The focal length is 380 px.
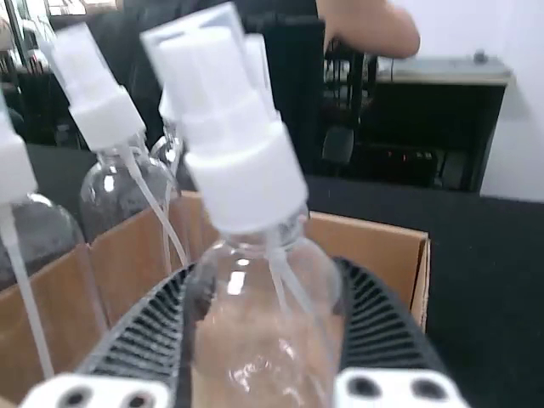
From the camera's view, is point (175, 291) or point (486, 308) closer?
point (175, 291)

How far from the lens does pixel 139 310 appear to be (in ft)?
0.332

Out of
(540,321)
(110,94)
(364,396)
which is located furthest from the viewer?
(540,321)

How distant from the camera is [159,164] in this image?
0.159 metres

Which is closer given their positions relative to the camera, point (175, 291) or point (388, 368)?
point (388, 368)

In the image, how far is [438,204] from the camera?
0.329 meters

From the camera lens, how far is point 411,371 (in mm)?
81

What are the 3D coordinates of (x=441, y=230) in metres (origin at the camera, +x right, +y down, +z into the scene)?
(0.132, 0.024, 0.293)

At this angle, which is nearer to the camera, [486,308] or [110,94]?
[110,94]

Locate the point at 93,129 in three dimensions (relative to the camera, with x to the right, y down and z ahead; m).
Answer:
(-0.062, -0.025, 0.138)

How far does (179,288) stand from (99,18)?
0.611m

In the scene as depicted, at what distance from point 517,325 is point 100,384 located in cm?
21.3

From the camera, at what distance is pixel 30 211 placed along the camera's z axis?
122mm

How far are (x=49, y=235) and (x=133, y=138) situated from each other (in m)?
0.045

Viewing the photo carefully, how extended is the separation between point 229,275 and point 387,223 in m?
0.227

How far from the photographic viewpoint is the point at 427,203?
33.1 cm

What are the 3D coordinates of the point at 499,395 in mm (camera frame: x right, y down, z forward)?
(102, 86, 169)

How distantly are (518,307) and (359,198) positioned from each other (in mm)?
154

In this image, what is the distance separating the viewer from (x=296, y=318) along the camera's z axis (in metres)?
0.101

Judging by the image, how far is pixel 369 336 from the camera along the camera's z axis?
0.303ft

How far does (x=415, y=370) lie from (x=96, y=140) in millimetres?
124

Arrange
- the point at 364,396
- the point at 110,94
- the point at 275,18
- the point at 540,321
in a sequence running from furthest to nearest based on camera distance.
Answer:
1. the point at 275,18
2. the point at 540,321
3. the point at 110,94
4. the point at 364,396

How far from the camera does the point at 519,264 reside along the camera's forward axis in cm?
25.1
